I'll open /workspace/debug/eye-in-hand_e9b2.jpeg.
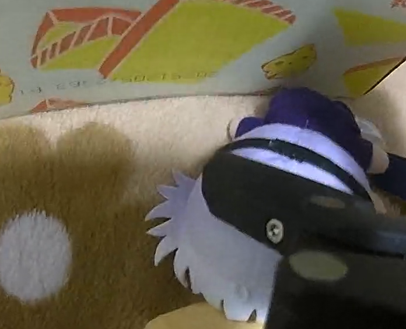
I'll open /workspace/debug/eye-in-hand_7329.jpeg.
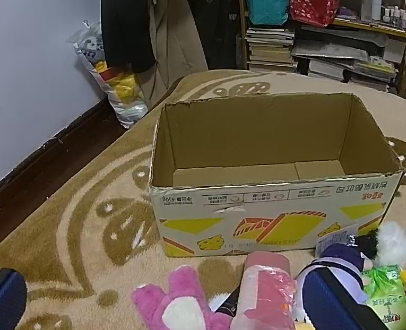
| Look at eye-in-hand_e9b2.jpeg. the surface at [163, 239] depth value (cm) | 13 |
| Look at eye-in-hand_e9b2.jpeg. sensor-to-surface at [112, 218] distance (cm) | 14 |
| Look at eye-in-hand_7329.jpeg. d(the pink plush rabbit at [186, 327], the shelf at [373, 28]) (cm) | 121 |
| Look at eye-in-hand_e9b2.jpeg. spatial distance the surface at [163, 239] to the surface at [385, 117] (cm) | 15 |
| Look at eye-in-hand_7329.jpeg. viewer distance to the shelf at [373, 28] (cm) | 103 |
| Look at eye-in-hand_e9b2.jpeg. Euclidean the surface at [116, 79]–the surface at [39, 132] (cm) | 4 |
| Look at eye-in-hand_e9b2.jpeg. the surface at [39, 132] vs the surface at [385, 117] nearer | surface at [39, 132] |
